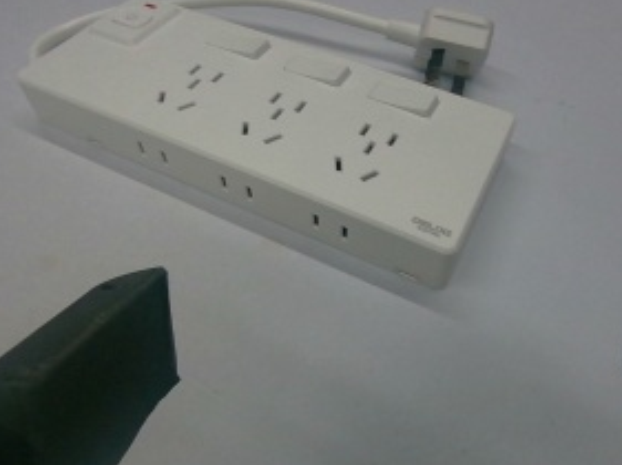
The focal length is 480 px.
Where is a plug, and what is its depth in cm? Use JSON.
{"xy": [452, 47], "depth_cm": 23.8}
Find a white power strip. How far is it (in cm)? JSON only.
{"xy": [335, 147], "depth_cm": 19.8}
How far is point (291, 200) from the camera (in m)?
0.19
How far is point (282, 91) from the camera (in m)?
0.22
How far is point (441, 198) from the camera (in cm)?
18.4
